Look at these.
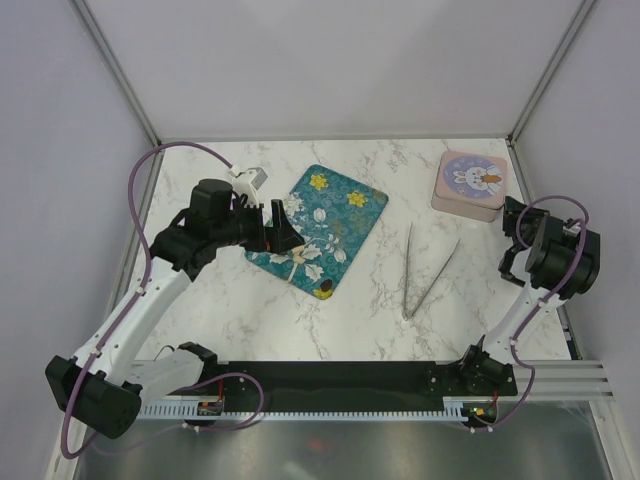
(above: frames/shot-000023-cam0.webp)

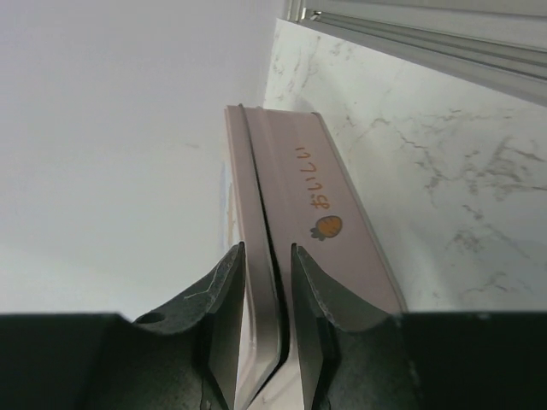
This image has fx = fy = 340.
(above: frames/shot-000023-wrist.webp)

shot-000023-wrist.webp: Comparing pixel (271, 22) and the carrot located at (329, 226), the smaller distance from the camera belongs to the carrot located at (329, 226).
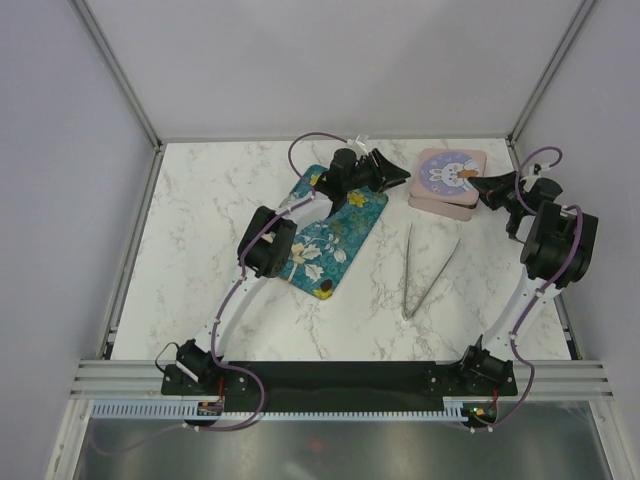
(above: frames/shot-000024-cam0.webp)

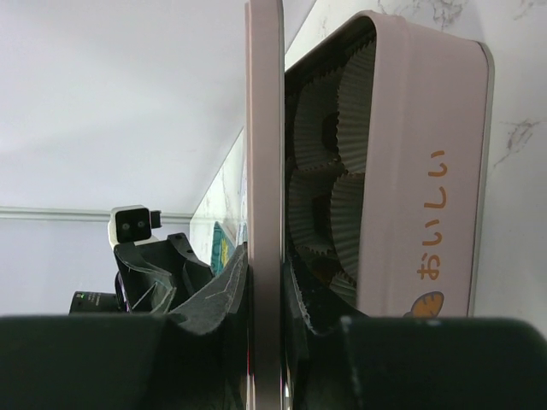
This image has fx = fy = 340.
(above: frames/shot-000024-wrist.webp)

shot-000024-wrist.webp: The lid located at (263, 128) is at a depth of 4 inches.
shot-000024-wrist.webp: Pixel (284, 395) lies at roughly 4 inches from the camera.
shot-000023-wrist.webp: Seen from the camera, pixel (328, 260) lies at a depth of 7 inches.
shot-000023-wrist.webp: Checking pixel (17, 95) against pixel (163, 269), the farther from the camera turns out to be pixel (163, 269).
